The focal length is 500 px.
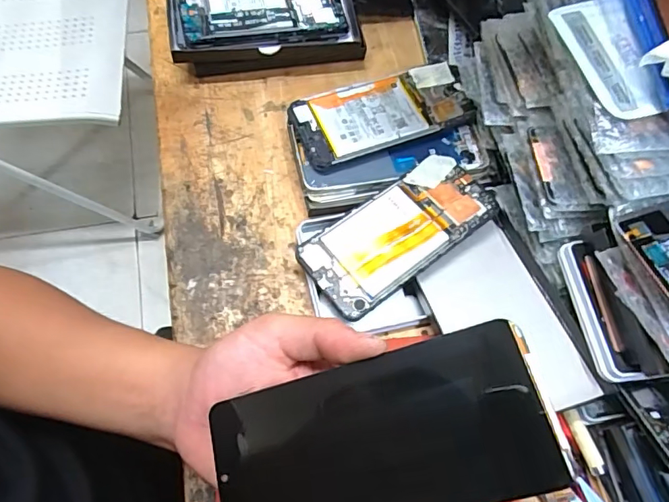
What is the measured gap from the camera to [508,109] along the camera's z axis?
0.407 metres

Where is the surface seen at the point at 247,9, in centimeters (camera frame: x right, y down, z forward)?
(-8.2, -22.6, 45.4)

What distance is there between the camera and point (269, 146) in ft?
1.469

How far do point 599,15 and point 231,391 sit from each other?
33.4 centimetres

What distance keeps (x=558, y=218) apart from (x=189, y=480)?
31.9 cm

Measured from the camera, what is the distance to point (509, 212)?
0.424 meters

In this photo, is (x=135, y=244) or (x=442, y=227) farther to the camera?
(x=135, y=244)

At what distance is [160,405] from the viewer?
0.285 meters

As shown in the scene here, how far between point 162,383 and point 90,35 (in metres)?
0.752

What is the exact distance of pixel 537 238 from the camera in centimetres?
39.4

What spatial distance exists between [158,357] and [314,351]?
0.104 meters

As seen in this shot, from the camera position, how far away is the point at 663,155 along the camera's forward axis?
1.044 ft

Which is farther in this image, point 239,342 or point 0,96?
point 0,96

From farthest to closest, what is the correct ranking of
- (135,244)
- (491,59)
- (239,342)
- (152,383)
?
(135,244) → (491,59) → (152,383) → (239,342)

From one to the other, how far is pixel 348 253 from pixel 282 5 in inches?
10.08

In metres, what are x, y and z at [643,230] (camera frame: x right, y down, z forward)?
(0.182, -0.013, 0.306)

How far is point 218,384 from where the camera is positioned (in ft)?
0.860

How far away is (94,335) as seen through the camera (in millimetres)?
312

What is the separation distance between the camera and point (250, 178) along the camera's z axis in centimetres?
43.4

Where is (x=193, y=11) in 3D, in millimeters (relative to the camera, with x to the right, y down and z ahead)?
(-131, -220, 446)

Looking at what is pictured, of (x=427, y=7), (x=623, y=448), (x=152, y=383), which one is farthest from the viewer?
(x=427, y=7)

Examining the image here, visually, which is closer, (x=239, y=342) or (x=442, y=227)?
(x=239, y=342)

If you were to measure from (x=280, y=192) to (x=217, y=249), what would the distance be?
0.243ft
